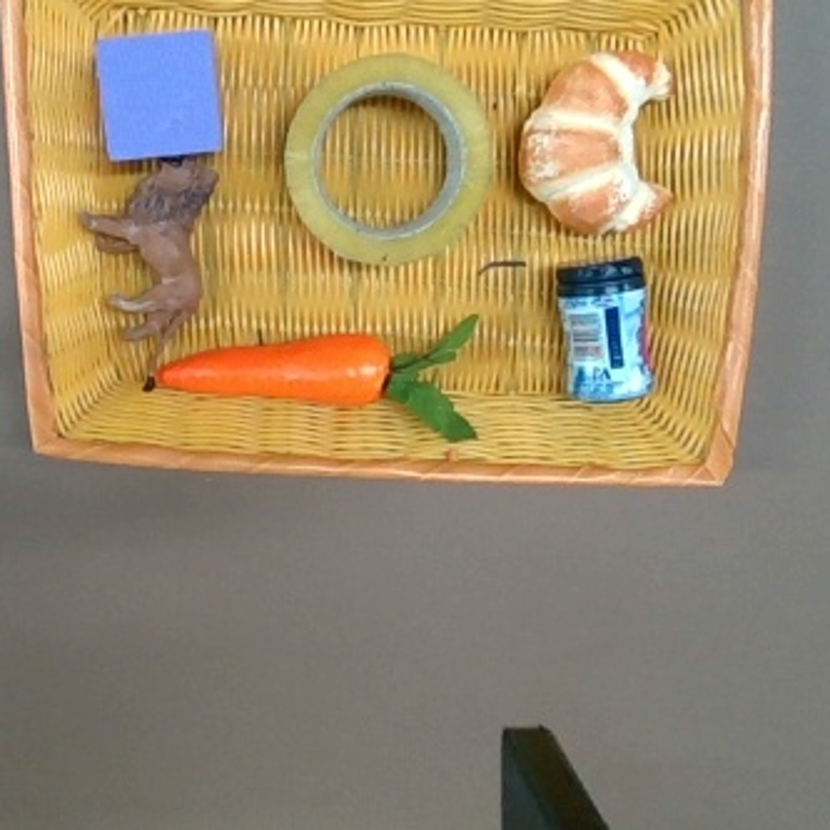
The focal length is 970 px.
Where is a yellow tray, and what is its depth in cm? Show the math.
Pixel: (504, 6)
Endpoints: (12, 193), (760, 210)
Apparent span = sqrt((760 - 12)^2 + (210 - 193)^2) = 748 px
Physical span ≈ 39.5 cm
Distance = focal length * physical span / apparent span = 970 * 39.5 / 748 = 51.2 cm
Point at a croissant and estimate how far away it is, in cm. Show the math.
Pixel: (574, 155)
Endpoints: (593, 233), (596, 56)
Apparent span = sqrt((596 - 593)^2 + (233 - 56)^2) = 177 px
Physical span ≈ 9.4 cm
Distance = focal length * physical span / apparent span = 970 * 9.4 / 177 = 51.5 cm
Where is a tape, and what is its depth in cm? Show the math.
Pixel: (405, 78)
Endpoints: (285, 159), (492, 159)
Apparent span = 492 - 285 = 207 px
Physical span ≈ 11.2 cm
Distance = focal length * physical span / apparent span = 970 * 11.2 / 207 = 52.5 cm
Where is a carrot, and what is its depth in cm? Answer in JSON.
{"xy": [337, 367], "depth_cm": 55.8}
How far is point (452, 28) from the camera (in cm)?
54.7
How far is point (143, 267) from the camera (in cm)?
57.6
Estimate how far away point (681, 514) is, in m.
0.600
